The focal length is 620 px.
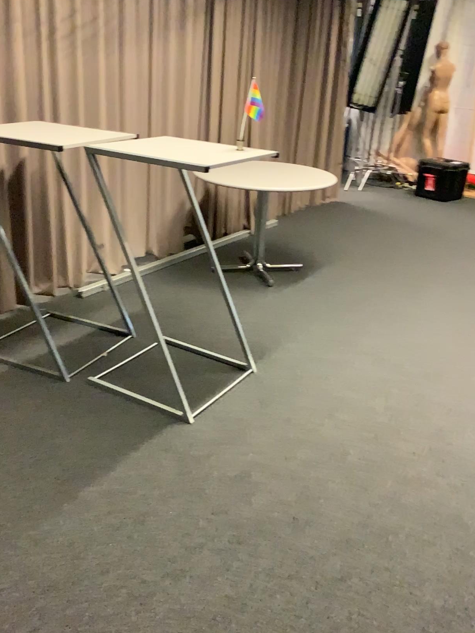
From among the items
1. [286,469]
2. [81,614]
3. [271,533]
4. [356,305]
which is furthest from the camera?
[356,305]

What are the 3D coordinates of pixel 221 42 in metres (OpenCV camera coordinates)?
(-0.12, -2.05, 4.58)

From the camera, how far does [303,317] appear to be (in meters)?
3.82

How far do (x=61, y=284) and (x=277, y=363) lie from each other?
1437 mm

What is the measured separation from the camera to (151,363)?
10.3 ft

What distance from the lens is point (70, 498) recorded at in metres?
2.17

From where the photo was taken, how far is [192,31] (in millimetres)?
4310

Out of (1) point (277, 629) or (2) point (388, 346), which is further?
(2) point (388, 346)

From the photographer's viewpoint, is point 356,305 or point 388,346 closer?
point 388,346

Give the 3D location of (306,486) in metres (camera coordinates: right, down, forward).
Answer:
(0.26, 0.63, 2.34)

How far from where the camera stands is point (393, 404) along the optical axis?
116 inches

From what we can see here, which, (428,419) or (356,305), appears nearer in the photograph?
(428,419)

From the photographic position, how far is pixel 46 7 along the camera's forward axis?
3.24m

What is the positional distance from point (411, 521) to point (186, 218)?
317 centimetres

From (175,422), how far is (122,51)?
96.1 inches

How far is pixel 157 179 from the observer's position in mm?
4570

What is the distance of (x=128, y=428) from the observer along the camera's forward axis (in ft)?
8.52

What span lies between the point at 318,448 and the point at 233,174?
1.24 metres

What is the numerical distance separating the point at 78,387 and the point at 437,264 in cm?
324

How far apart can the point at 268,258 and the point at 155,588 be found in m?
3.25

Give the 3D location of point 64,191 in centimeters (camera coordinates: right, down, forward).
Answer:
(-105, -75, 371)

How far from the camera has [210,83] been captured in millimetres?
4571

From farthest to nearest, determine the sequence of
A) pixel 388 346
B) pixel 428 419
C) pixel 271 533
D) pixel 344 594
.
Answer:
pixel 388 346, pixel 428 419, pixel 271 533, pixel 344 594
